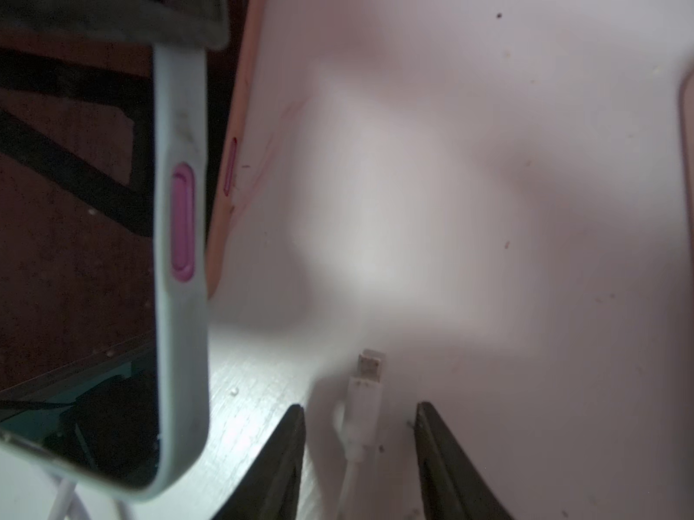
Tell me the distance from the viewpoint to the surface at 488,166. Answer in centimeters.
9.8
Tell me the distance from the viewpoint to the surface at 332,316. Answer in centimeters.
10.0
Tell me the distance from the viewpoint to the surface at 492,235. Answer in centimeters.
9.6
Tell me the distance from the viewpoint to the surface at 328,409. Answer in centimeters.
9.7
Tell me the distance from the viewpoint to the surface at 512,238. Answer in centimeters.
9.5
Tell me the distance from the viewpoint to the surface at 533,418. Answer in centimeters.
9.0
